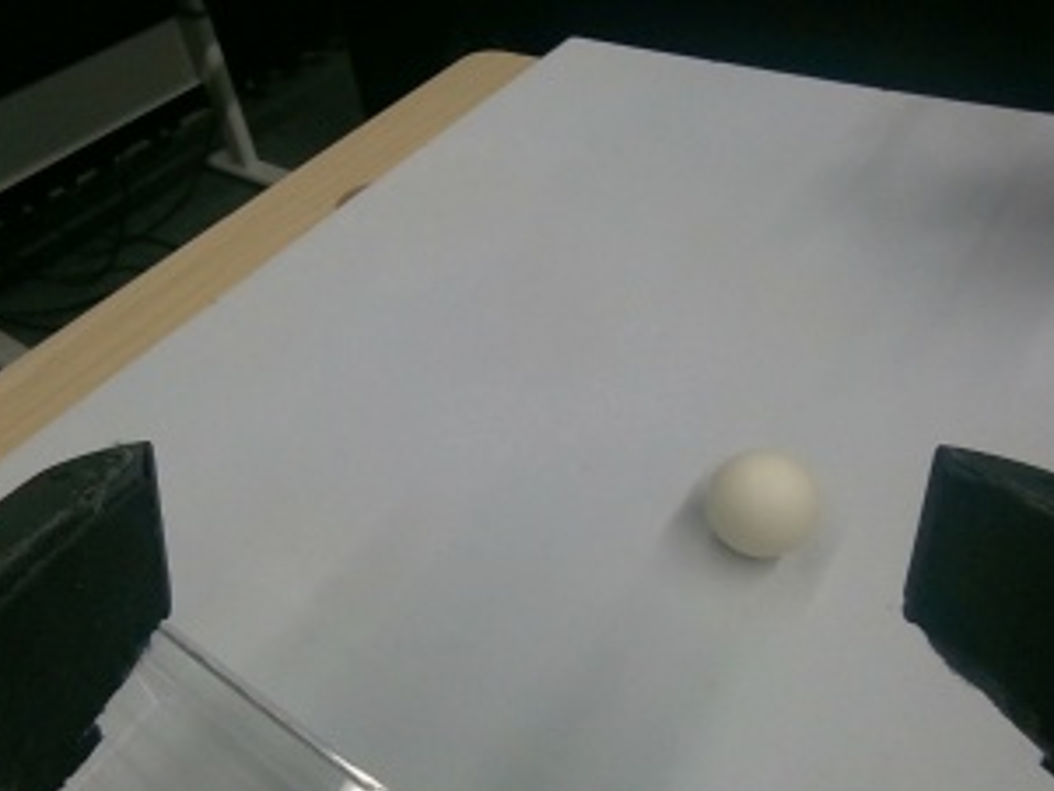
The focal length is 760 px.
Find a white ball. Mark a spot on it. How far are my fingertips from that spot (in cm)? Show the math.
Where the fingertips would meet: pixel (534, 470), depth ≈ 11.4 cm
White ball: pixel (761, 491), depth ≈ 27.0 cm
Forward = object depth − fingertip depth = 27.0 − 11.4 = 15.6 cm
Right of the fingertips ≈ 9.4 cm
Down from the fingertips ≈ 1.8 cm
Distance = √(forward² + right² + down²) = √(15.6² + 9.4² + 1.8²) = 18.3 cm
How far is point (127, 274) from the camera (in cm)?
177.1
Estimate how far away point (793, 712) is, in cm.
25.4
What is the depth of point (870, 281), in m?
0.393
